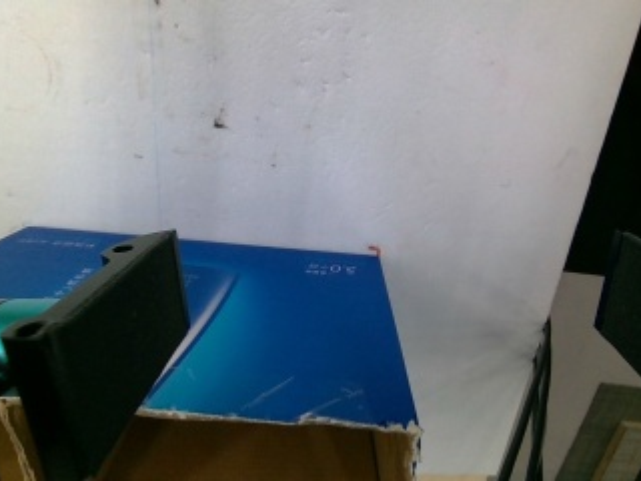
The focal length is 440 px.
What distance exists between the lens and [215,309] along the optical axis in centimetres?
22.6

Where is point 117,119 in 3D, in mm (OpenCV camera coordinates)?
(-125, -75, 278)

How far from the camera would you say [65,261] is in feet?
0.852

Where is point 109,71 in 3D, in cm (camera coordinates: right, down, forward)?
(-12.6, -10.1, 26.8)

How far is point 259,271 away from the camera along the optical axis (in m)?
0.269

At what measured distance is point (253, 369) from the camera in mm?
185

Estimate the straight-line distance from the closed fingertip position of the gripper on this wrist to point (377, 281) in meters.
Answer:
0.159

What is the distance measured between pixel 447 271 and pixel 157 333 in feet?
0.844

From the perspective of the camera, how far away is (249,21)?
25.7cm

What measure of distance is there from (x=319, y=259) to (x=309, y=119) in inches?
3.58

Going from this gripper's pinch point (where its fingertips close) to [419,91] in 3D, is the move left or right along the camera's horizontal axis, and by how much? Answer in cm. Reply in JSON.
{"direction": "right", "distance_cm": 4.4}

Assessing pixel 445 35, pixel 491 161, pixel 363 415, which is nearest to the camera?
pixel 363 415

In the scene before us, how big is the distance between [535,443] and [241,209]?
0.273 metres

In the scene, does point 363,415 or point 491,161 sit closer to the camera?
point 363,415

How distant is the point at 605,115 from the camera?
0.271 meters

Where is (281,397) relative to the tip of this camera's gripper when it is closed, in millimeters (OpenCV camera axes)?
(-33, 54, 58)

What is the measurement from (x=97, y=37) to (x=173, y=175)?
0.290 feet

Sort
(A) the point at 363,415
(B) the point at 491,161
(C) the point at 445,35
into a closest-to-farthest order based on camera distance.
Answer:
1. (A) the point at 363,415
2. (C) the point at 445,35
3. (B) the point at 491,161

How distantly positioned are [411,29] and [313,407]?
218 millimetres

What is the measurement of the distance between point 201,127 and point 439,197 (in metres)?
0.162

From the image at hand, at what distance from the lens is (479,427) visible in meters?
0.366

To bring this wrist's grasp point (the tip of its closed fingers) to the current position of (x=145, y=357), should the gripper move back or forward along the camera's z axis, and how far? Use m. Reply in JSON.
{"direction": "back", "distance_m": 0.029}

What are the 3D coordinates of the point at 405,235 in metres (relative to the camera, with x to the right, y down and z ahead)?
(0.060, -0.003, 0.303)

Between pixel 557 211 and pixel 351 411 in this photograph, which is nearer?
pixel 351 411

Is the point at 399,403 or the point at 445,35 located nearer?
the point at 399,403

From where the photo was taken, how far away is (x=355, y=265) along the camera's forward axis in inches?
11.33

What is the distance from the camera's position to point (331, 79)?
0.876 ft
